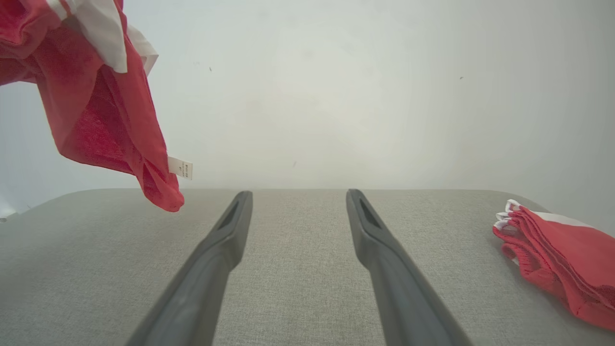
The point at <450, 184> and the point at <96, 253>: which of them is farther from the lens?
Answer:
The point at <450, 184>.
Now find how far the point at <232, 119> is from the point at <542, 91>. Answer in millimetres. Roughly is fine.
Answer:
724 mm.
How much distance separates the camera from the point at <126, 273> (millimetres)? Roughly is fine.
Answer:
281 mm.
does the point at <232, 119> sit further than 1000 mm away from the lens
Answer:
No.
